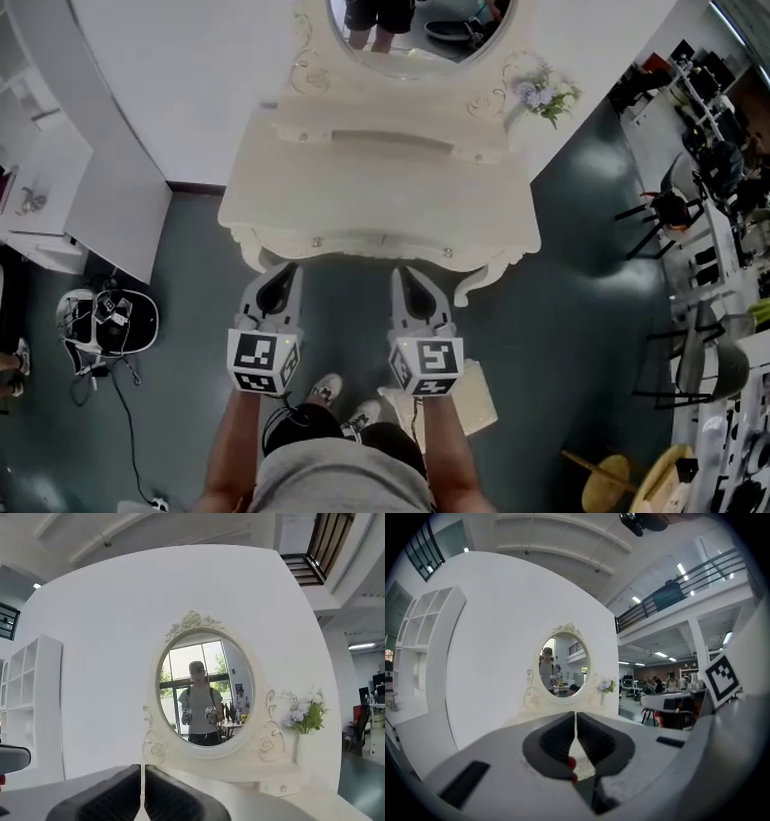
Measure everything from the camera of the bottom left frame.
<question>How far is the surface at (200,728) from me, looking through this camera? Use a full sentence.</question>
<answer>Looking through the camera, the surface at (200,728) is about 26.6 in away.</answer>
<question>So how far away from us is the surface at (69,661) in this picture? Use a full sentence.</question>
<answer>The depth of the surface at (69,661) is 35.7 in.</answer>
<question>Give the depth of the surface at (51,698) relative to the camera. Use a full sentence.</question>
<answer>The camera is separated from the surface at (51,698) by 32.7 in.</answer>
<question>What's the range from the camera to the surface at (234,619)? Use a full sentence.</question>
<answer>The camera sees the surface at (234,619) at a depth of 30.6 in.</answer>
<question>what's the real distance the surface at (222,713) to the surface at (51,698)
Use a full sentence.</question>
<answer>Going straight from the surface at (222,713) to the surface at (51,698) covers 48.9 in.</answer>
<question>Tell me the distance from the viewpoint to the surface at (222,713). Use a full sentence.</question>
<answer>From where the picture was taken, the surface at (222,713) is about 27.0 in away.</answer>
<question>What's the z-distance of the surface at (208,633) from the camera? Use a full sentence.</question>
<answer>The range from the camera to the surface at (208,633) is 31.0 in.</answer>
